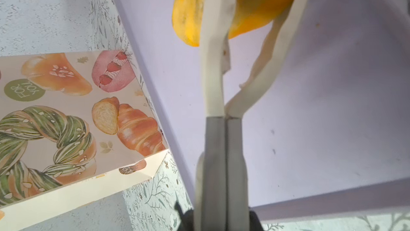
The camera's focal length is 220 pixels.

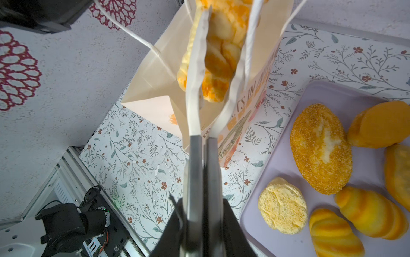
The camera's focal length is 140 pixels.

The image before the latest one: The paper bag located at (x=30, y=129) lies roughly 27.8 centimetres from the fingertips.
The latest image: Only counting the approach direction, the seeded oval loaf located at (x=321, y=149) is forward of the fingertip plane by 15.5 centimetres.
